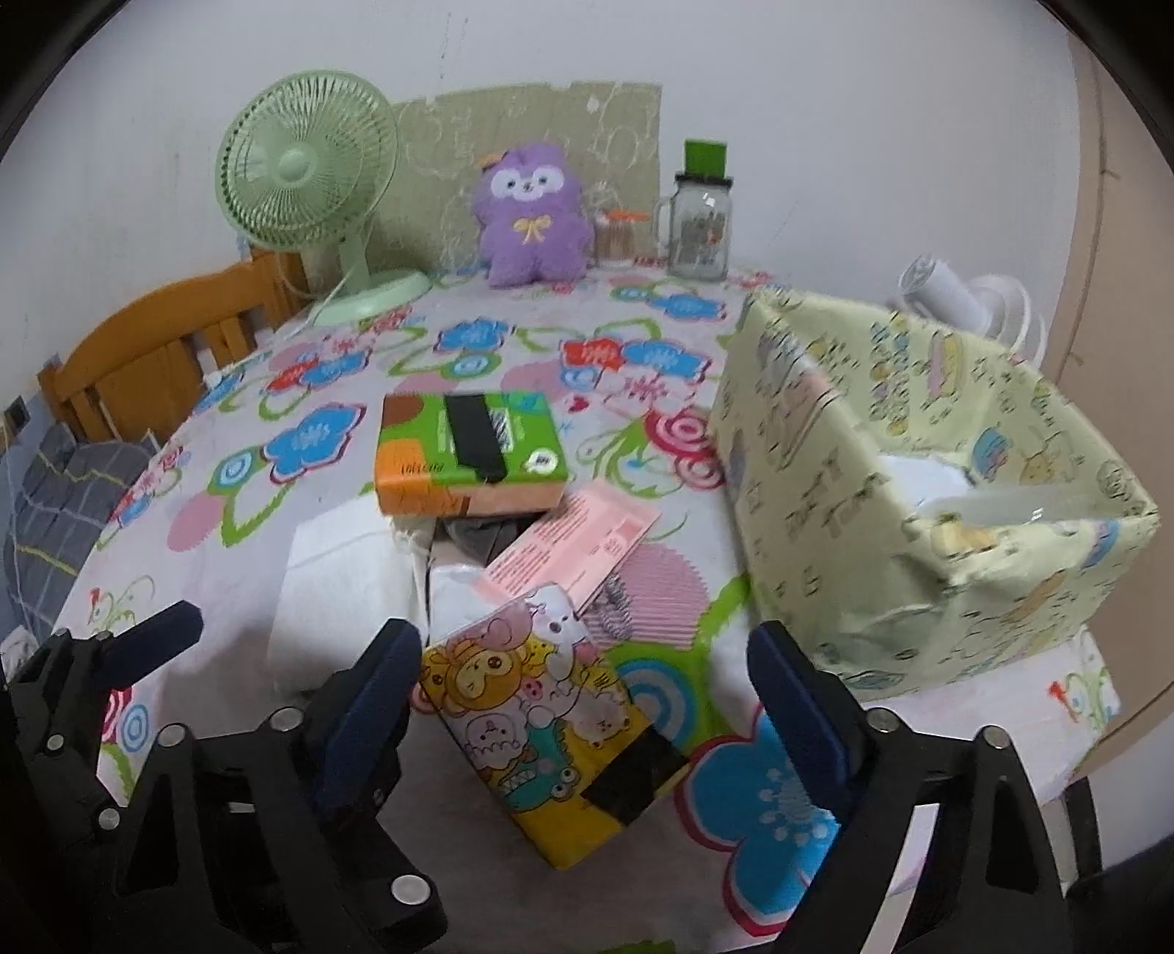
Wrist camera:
1. Give me the range from the camera to the pink packet. Reply in plain English.
Depth: 18.5 centimeters.
2. Give your best guess for how wide the orange-and-green tissue box is. Reply in plain English.
Somewhere near 7.0 centimeters.
3. Out of the orange-and-green tissue box and the yellow cartoon tissue pack, which is closer in? Reply in plain English.
The yellow cartoon tissue pack is nearer.
4. I want to know how far the pale yellow basket located at (x=954, y=529) is from the yellow cartoon tissue pack located at (x=558, y=734). Reply in plain English.
Straight line: 11.0 centimeters.
